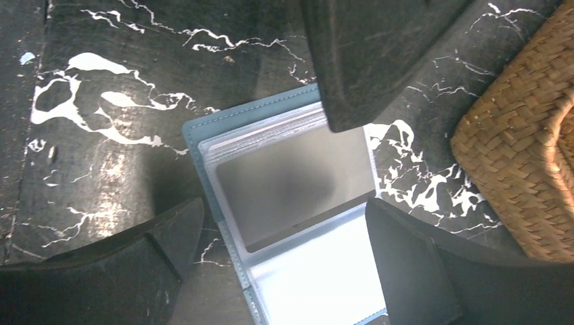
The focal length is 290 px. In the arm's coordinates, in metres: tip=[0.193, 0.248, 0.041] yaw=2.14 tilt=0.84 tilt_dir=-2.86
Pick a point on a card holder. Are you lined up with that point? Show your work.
Card holder: at (288, 172)
Spot straight below the gripper: (266, 196)
Offset right in the picture ≈ 0.012 m
Offset up in the picture ≈ 0.013 m
Picture right, in the arm's axes = (cos(yaw), sin(yaw)) = (cos(2.14), sin(2.14)) = (-0.539, 0.842)
Picture up, in the arm's axes = (-sin(yaw), cos(yaw)) = (-0.842, -0.539)
Move = offset right · picture right + offset up · picture up = 0.012 · (-0.539, 0.842) + 0.013 · (-0.842, -0.539) = (-0.017, 0.003) m
Goal = tip + move = (0.193, 0.248) + (-0.017, 0.003) = (0.176, 0.251) m
Length of the move = √((-0.017)² + 0.003²) = 0.017 m
Lined up (within 0.02 m)? 0.017 < 0.02, so yes
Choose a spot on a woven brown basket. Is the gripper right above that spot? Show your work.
Woven brown basket: at (513, 139)
Spot straight below the gripper: (266, 196)
Offset right in the picture ≈ 0.137 m
Offset up in the picture ≈ 0.031 m
Picture right, in the arm's axes = (cos(yaw), sin(yaw)) = (cos(2.14), sin(2.14)) = (-0.539, 0.842)
Picture up, in the arm's axes = (-sin(yaw), cos(yaw)) = (-0.842, -0.539)
Move = offset right · picture right + offset up · picture up = 0.137 · (-0.539, 0.842) + 0.031 · (-0.842, -0.539) = (-0.100, 0.099) m
Goal = tip + move = (0.193, 0.248) + (-0.100, 0.099) = (0.093, 0.347) m
Length of the move = √((-0.100)² + 0.099²) = 0.141 m
Lined up (within 0.02 m)? 0.141 ≥ 0.02, so no
